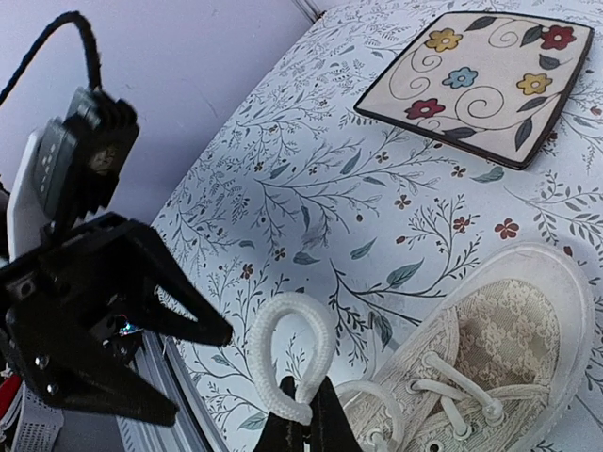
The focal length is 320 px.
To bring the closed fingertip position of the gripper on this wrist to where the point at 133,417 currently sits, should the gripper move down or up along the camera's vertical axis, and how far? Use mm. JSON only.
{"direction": "down", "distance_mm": 30}

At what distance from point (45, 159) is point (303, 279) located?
229 millimetres

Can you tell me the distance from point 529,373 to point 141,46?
0.739 metres

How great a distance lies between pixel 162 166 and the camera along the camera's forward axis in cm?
64.6

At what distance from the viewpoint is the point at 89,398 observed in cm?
10.5

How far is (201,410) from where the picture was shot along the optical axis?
279 millimetres

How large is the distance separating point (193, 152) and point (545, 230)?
668mm

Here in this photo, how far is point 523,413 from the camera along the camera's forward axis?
0.102 m

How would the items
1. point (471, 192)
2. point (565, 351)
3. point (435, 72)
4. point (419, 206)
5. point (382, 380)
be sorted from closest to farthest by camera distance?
point (565, 351) < point (382, 380) < point (471, 192) < point (419, 206) < point (435, 72)

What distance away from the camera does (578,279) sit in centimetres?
11.4

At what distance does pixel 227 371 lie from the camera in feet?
0.929

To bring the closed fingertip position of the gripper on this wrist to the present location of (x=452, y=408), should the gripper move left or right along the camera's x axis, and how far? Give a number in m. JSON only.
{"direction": "right", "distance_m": 0.067}

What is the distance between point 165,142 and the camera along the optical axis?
24.90 inches

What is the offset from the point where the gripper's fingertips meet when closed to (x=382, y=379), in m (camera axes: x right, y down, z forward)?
(0.039, 0.028, 0.055)

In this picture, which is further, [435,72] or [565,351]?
[435,72]

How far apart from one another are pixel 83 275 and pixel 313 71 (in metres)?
0.487

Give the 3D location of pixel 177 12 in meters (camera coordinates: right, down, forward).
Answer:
(-0.264, -0.445, 0.539)

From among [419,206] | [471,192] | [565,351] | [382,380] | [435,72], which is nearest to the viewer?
[565,351]

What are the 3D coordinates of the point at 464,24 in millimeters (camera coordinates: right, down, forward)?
(200, -248, 310)

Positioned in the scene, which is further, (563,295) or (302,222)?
(302,222)

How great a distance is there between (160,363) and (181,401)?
75 millimetres

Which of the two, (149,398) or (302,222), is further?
(302,222)

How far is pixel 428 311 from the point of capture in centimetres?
20.4

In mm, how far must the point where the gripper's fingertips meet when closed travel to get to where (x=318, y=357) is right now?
33

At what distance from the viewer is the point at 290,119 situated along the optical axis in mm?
456

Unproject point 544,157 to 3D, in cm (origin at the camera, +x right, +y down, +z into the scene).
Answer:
(18.6, -5.1, 19.6)

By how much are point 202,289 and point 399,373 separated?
0.946 feet
